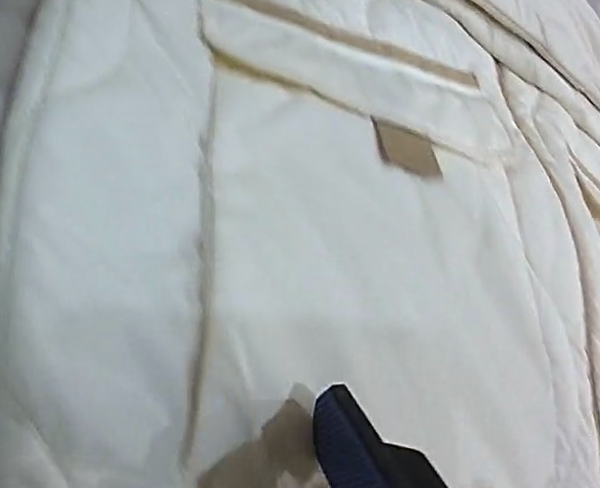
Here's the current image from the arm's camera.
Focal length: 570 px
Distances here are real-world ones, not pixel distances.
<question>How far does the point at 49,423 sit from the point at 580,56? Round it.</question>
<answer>42 cm</answer>
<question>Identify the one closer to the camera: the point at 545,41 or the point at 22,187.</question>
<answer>the point at 22,187</answer>
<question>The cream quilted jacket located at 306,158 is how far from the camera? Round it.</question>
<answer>18 cm</answer>
